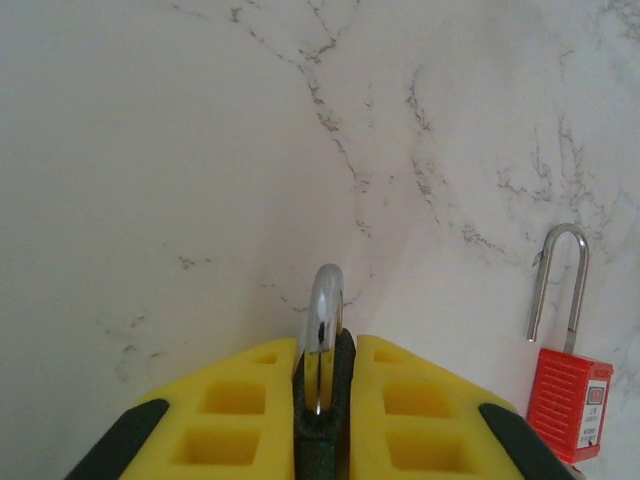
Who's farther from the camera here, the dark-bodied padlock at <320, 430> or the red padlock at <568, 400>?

red padlock

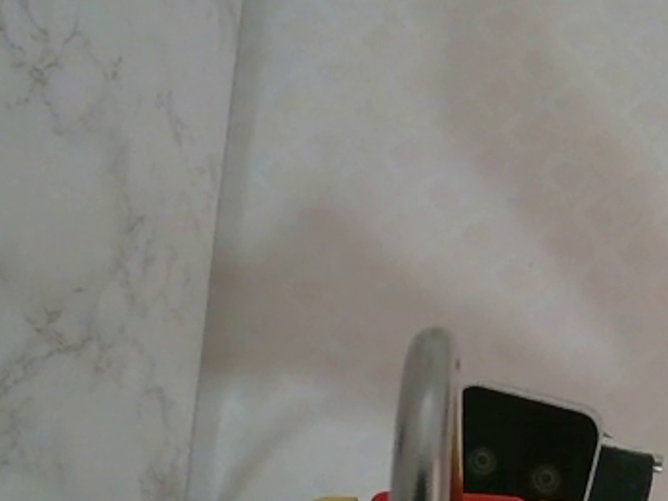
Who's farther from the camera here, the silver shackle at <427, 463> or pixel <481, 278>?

pixel <481, 278>

